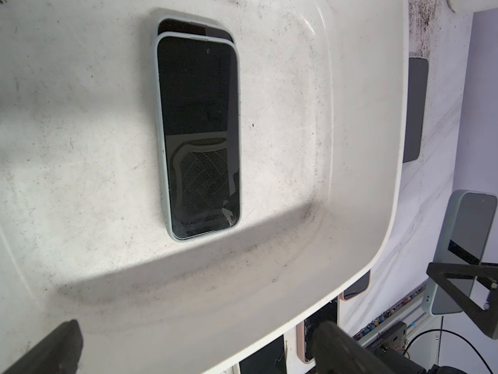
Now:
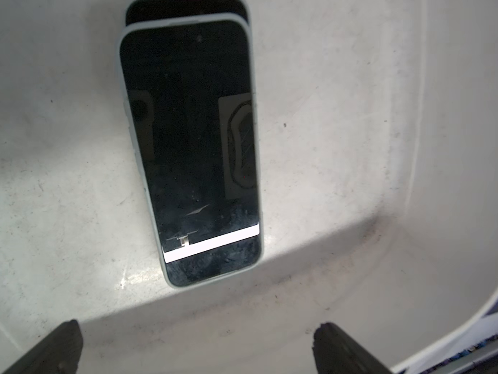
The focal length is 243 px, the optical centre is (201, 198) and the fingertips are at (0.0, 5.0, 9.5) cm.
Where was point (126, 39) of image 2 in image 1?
[162, 41]
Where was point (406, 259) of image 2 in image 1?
[332, 231]
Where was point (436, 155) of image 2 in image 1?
[344, 157]
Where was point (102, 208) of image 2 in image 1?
[119, 170]
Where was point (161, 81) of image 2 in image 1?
[180, 77]
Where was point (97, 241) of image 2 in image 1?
[111, 199]
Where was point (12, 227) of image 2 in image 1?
[40, 177]
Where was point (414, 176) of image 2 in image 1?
[331, 172]
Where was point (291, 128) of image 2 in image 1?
[257, 128]
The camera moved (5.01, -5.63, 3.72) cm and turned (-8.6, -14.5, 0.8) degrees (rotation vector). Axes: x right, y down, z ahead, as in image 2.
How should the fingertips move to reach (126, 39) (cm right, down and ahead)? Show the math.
In image 1: (162, 41)
Lens distortion: small
Without the rotation = (162, 41) rotated by (8.6, 14.5, -0.8) degrees = (220, -14)
Shift in x = 220 - 126 = 94 px
Pixels from centre = 220 - 201 = 19 px
Depth = (focal length × move right - pixels from centre × move ahead) / shift = (243 × 5.01 - 19 × 3.72) / 94 = (1217.43 - 70.68) / 94 = 1146.75 / 94 = 12.2 cm
Right of the camera ≈ -3.7 cm
Down from the camera ≈ -7.5 cm
From the fingertips = (right, down, depth) - fingertips = (-3.7, -7.5, 12.2) - (0.0, 5.0, 9.5) = (-3.7, -12.5, 2.7) cm
Is that point where the fingertips would close? no
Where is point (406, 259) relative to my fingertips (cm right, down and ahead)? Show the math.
In image 1: (332, 231)
Lens distortion: small
Without the rotation = (332, 231) rotated by (8.6, 14.5, -0.8) degrees = (425, 194)
Shift in y = 194 - 259 = -65 px
Pixels from centre = 194 - 198 = -4 px
Depth = (focal length × move down - pixels from centre × move ahead) / shift = (243 × (-5.63) - (-4) × 3.72) / (-65) = (-1368.09 - (-14.88)) / (-65) = -1353.21 / (-65) = 20.8 cm
Right of the camera ≈ 17.6 cm
Down from the camera ≈ 4.9 cm
From the fingertips = (right, down, depth) - fingertips = (17.6, 4.9, 20.8) - (0.0, 5.0, 9.5) = (17.6, -0.1, 11.3) cm
Is that point where the fingertips would close? no
